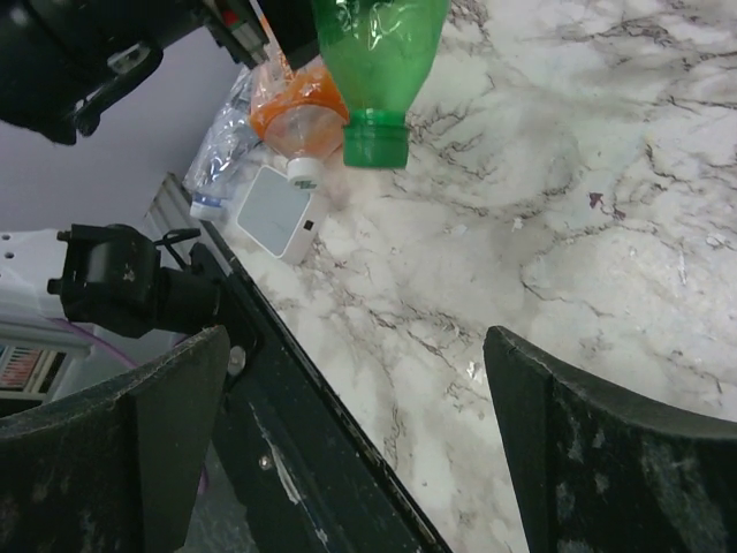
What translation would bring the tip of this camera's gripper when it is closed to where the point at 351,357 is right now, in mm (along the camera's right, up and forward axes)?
(-10, -40, 195)

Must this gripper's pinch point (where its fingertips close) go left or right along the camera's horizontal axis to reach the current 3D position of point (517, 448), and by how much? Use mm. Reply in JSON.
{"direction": "right", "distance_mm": 43}

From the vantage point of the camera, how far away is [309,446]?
34.8 centimetres

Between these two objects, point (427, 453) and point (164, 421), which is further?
point (427, 453)

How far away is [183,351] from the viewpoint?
0.400 ft

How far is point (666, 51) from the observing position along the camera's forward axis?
247mm

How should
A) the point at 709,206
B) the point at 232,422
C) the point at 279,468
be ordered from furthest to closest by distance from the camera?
the point at 232,422
the point at 279,468
the point at 709,206

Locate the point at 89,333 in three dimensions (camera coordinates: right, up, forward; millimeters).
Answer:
(-446, -85, 704)

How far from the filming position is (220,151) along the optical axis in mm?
494

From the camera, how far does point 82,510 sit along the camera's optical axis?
0.08 metres

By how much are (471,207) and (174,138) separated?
513 millimetres

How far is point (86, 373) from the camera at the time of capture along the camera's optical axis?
71.9 centimetres

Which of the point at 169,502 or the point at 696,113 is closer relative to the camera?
the point at 169,502

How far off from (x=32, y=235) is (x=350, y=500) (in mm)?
323

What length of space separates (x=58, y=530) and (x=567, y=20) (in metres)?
0.35

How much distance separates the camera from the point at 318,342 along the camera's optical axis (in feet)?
1.22

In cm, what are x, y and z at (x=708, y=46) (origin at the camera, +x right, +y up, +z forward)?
(17.6, 12.2, 23.3)

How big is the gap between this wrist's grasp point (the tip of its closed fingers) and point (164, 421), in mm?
63

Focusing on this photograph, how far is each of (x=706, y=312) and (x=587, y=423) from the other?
0.18m

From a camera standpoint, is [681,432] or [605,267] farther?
[605,267]

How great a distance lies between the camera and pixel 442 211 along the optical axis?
1.053ft

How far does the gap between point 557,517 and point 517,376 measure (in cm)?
3.3

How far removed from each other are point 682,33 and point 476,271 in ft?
0.56

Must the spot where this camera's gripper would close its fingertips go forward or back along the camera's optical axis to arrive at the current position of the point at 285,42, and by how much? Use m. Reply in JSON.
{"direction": "forward", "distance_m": 0.071}

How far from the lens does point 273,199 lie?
1.406 ft

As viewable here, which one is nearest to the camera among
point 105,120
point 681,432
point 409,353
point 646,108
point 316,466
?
point 681,432

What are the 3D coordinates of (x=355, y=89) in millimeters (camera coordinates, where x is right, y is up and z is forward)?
(-7, 77, 183)
